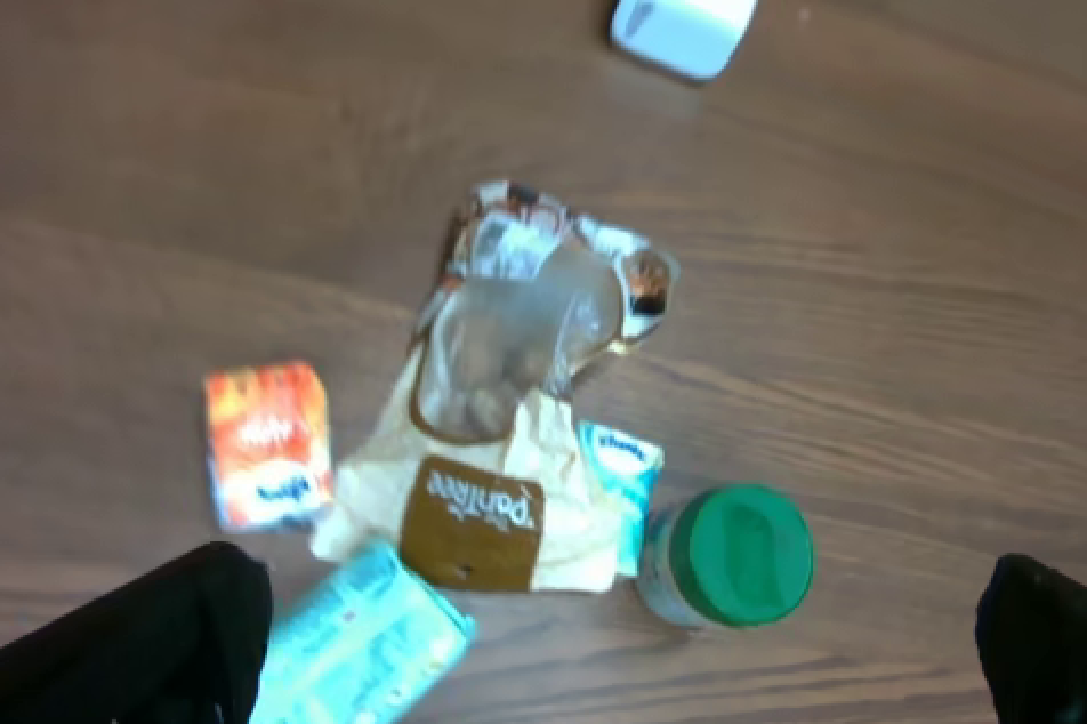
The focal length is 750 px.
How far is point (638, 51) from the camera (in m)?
0.546
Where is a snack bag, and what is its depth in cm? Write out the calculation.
Location: (270, 460)
Endpoints: (262, 368), (274, 525)
Size in pixels = √((274 - 262)² + (525 - 368)²) = 157 px
Actual size ≈ 7.7 cm
Depth = focal length × actual size / size in pixels = 750 × 7.7 / 157 = 36.8 cm
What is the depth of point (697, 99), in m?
0.558
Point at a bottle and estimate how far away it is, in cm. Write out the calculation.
Location: (727, 574)
Endpoints: (642, 556), (814, 556)
Size in pixels = 814 - 642 = 172 px
Actual size ≈ 8.6 cm
Depth = focal length × actual size / size in pixels = 750 × 8.6 / 172 = 37.5 cm
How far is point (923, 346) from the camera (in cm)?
54.0
